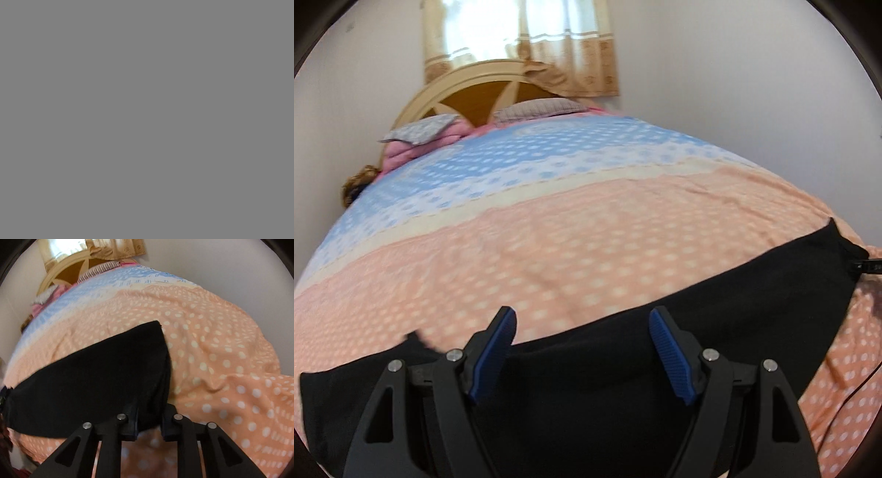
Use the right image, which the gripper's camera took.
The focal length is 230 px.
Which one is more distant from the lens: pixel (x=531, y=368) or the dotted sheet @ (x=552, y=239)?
the dotted sheet @ (x=552, y=239)
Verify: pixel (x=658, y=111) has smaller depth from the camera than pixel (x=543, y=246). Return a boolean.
false
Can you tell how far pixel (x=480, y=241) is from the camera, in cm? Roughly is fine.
27 centimeters
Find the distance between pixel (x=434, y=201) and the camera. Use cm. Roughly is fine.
40 centimeters
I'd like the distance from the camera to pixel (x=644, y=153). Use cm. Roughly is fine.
50 centimeters
